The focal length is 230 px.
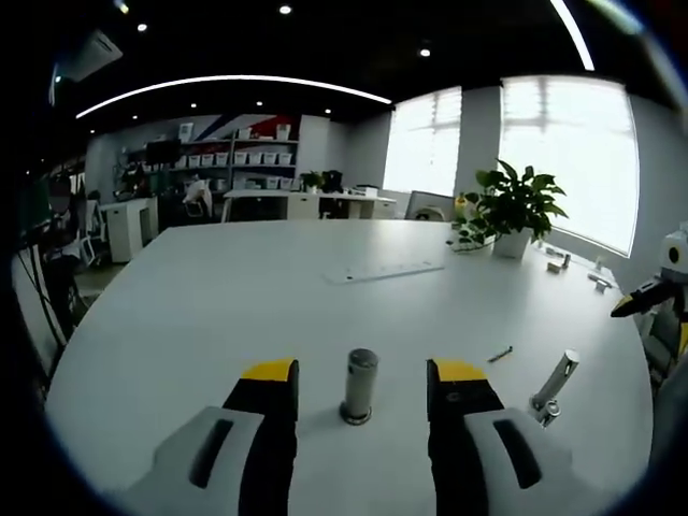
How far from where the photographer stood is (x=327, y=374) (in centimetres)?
19.1

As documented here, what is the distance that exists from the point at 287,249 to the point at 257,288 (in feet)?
0.689

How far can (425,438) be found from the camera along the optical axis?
0.130 meters

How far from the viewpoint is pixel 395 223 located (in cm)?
108.7

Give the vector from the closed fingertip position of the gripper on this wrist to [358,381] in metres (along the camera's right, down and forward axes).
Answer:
(-0.004, 0.016, 0.015)

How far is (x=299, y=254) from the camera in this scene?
502mm

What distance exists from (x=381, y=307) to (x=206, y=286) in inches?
10.98

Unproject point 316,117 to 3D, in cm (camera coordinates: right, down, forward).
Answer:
(-100.9, -344.3, 455.4)

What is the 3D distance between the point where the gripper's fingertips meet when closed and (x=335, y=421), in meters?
0.072

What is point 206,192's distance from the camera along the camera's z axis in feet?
10.494

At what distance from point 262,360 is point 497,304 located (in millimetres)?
383

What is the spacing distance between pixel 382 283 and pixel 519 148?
8.722ft

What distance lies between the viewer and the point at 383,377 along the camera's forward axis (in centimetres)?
19.4

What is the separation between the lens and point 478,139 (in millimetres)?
2258

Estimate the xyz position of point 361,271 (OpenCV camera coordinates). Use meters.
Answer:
(0.005, 0.017, 0.442)

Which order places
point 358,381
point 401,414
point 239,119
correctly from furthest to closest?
point 239,119 → point 401,414 → point 358,381

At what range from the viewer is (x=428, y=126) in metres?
3.068

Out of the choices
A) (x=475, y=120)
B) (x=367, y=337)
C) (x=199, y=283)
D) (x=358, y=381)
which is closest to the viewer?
(x=358, y=381)

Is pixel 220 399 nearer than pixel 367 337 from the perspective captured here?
Yes

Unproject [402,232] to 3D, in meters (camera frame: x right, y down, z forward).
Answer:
(0.171, -0.117, 0.877)

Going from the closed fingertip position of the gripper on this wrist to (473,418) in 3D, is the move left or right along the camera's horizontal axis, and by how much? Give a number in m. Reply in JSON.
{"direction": "right", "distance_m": 0.035}

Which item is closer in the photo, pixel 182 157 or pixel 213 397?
pixel 213 397

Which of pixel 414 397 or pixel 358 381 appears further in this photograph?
pixel 414 397

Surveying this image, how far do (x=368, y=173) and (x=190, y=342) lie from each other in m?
4.828

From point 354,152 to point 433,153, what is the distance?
246.1 centimetres

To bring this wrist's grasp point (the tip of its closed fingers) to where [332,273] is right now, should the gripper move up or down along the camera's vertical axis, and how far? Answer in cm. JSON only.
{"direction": "up", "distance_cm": 3.8}

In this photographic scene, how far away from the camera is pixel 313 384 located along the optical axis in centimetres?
17.7
